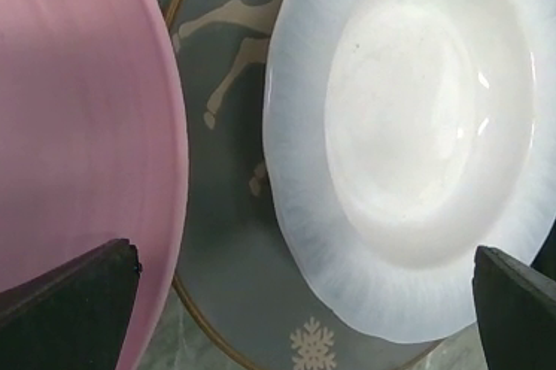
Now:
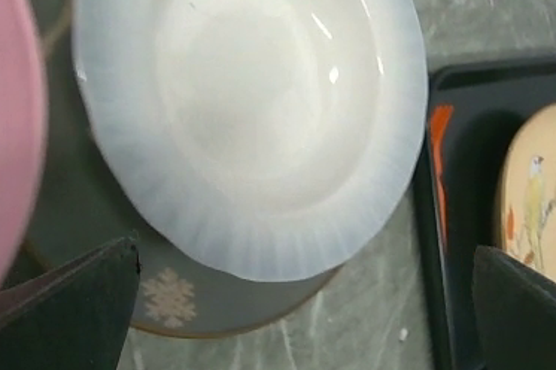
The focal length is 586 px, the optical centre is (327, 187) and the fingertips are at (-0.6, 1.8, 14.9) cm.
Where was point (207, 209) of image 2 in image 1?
[353, 261]
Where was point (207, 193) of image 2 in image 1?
[355, 245]
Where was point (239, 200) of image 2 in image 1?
[381, 255]
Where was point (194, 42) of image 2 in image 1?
[355, 87]
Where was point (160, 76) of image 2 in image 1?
[326, 121]
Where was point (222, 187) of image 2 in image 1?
[368, 241]
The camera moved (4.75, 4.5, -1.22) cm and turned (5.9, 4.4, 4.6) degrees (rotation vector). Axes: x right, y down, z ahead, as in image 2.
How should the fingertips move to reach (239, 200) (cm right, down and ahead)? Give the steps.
Match in image 1: (381, 255)
Lens distortion: small
Corrected for the turn = (381, 255) rotated by (-5.9, -4.4, -4.6) degrees = (344, 314)
Shift in y = 314 - 200 = 114 px
Pixels from centre = 314 - 187 = 127 px
Depth = (focal length × move down - pixels from centre × move ahead) / shift = (586 × 4.5 - 127 × (-1.22)) / 114 = (2637 - (-154.94)) / 114 = 2791.94 / 114 = 24.5 cm
Right of the camera = (x - centre x) × depth / focal length = (239 - 327) × 24.5 / 586 = -3.7 cm
Down from the camera = (y - centre y) × depth / focal length = (200 - 187) × 24.5 / 586 = 0.5 cm
From the fingertips = (right, down, depth) - fingertips = (-3.7, 0.5, 24.5) - (-0.6, 1.8, 14.9) = (-3.1, -1.3, 9.6) cm
Between the fingers? no
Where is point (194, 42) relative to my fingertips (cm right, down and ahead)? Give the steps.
Match in image 1: (355, 87)
Lens distortion: small
Corrected for the turn = (355, 87) rotated by (-5.9, -4.4, -4.6) degrees = (304, 148)
Shift in x = 304 - 194 = 110 px
Pixels from centre = 304 - 327 = -23 px
Depth = (focal length × move right - pixels from centre × move ahead) / shift = (586 × 4.75 - (-23) × (-1.22)) / 110 = (2783.5 - 28.06) / 110 = 2755.44 / 110 = 25.0 cm
Right of the camera = (x - centre x) × depth / focal length = (194 - 327) × 25.0 / 586 = -5.7 cm
Down from the camera = (y - centre y) × depth / focal length = (42 - 187) × 25.0 / 586 = -6.2 cm
From the fingertips = (right, down, depth) - fingertips = (-5.7, -6.2, 25.0) - (-0.6, 1.8, 14.9) = (-5.1, -8.0, 10.1) cm
Between the fingers? no
